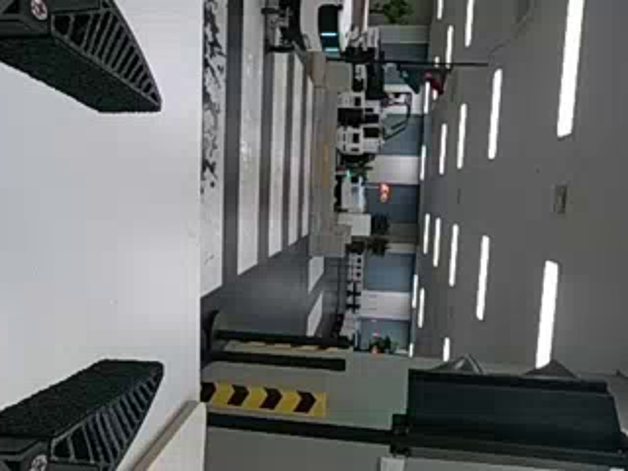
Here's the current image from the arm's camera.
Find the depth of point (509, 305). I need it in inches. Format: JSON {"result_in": 201.3}
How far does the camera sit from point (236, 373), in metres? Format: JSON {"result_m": 2.587}
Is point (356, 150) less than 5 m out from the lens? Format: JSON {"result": false}
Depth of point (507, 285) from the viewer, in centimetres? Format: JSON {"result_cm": 521.6}
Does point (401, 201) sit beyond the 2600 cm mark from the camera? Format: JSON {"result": false}
